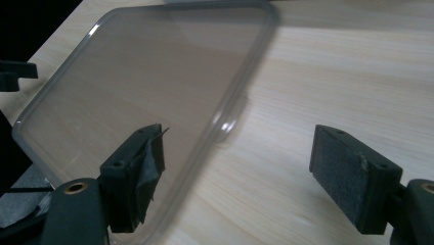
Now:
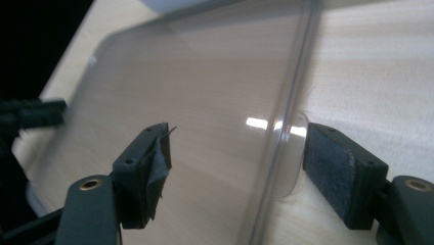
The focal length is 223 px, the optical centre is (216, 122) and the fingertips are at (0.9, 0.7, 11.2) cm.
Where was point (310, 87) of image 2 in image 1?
[258, 75]
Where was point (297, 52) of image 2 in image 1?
[255, 51]
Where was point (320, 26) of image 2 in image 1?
[275, 35]
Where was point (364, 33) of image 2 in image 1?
[303, 45]
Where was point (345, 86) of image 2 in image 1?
[285, 77]
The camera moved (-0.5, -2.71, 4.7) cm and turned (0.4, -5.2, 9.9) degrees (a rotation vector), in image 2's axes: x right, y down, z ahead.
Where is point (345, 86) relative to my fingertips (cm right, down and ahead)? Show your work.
Same point in image 1: (285, 77)
Lens distortion: small
Without the rotation = (285, 77) rotated by (-0.4, 5.2, -9.9) degrees = (299, 64)
Parallax in x = 299 − 345 = -46 px
Pixels from centre = 299 − 216 = 83 px
Depth = (focal length × move right − pixels from centre × move ahead) ÷ parallax = (223 × (-0.5) − 83 × 4.7) ÷ (-46) = (-111.5 − 390.1) ÷ (-46) = -501.6 ÷ (-46) = 10.9 cm
Right of the camera = (x − centre x) × depth ÷ focal length = (345 − 216) × 10.9 ÷ 223 = 6.3 cm
Down from the camera = (y − centre y) × depth ÷ focal length = (86 − 122) × 10.9 ÷ 223 = -1.8 cm
Offset = (right, down, depth) − fingertips = (6.3, -1.8, 10.9) − (0.9, 0.7, 11.2) = (5.4, -2.5, -0.3) cm
Between the fingers? no
